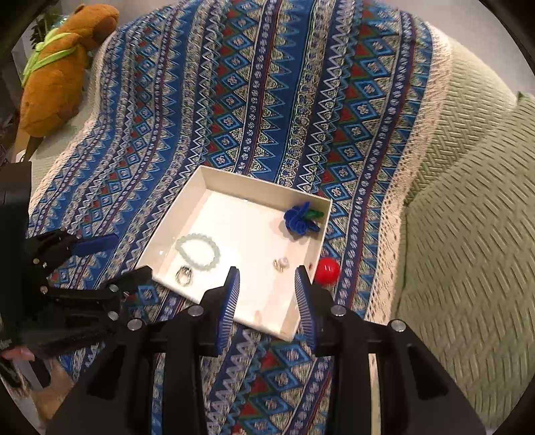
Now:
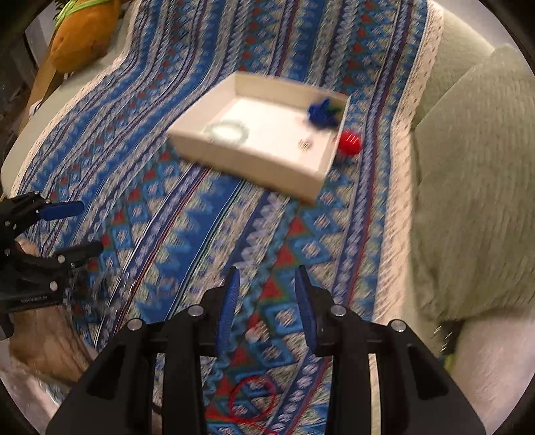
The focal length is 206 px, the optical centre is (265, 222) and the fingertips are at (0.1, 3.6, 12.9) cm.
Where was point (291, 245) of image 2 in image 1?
[264, 376]
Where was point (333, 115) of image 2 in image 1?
[313, 221]
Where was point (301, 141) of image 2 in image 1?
[277, 260]
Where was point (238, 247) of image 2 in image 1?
[219, 378]
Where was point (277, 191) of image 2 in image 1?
[250, 328]
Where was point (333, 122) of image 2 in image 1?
[313, 229]
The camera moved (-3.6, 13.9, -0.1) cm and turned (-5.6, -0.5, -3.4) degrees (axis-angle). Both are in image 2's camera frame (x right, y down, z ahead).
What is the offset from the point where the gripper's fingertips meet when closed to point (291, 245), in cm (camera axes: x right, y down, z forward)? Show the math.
In image 1: (264, 376)
Lens distortion: too large to triangulate
Depth by eye: about 20.9 cm
Right of the camera = (x - centre x) * depth / focal length = (291 - 265) * 20.9 / 206 = 2.6 cm
Down from the camera = (y - centre y) * depth / focal length = (245 - 222) * 20.9 / 206 = 2.3 cm
Offset = (right, down, depth) - fingertips = (2.6, 2.3, 20.9) - (0.1, 3.6, 12.9) = (2.5, -1.3, 8.0) cm
Would the fingertips close on that exact spot? no
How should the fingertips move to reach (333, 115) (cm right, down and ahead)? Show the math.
In image 1: (313, 221)
Lens distortion: too large to triangulate
Depth by eye: about 26.8 cm
Right of the camera: about 10.2 cm
Down from the camera: about -16.0 cm
Offset = (right, down, depth) - fingertips = (10.2, -16.0, 26.8) - (0.1, 3.6, 12.9) = (10.1, -19.6, 13.9) cm
Would the fingertips close on that exact spot? no
